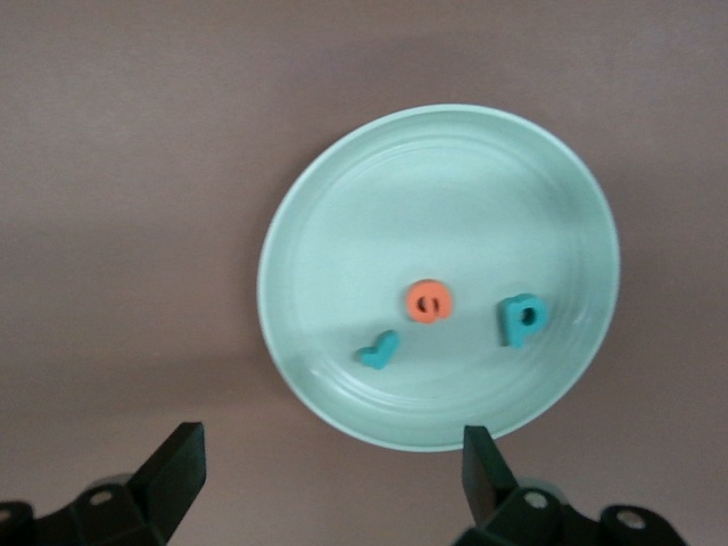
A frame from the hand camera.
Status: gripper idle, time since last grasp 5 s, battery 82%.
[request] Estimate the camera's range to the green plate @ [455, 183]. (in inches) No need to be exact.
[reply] 10 inches
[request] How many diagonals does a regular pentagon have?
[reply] A regular pentagon has five diagonals.
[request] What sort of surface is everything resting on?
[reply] A plain, brownish flat surface
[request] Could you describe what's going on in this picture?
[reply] A pale mint-green plate sits on a plain brownish surface, seen from above. On it are three small letter-like pieces, one orange and two blue. Two dark gripper fingers reach in from the bottom of the view.
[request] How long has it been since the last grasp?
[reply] It has been 5 seconds since the last grasp.
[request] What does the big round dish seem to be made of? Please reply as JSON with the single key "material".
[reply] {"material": "plastic"}
